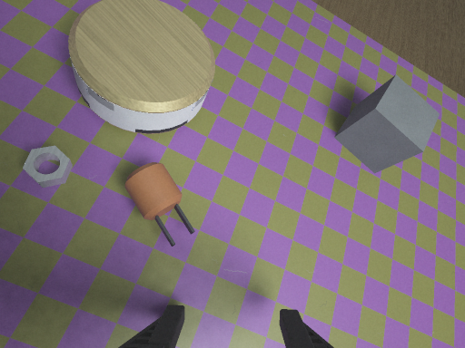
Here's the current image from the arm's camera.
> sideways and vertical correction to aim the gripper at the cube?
0.110m right; 0.110m up.
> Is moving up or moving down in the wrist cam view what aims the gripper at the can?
Up.
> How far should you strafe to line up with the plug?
0.040m left.
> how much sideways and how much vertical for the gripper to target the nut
0.104m left; 0.086m up.
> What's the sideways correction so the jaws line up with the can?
0.052m left.
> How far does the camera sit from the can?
0.169m.
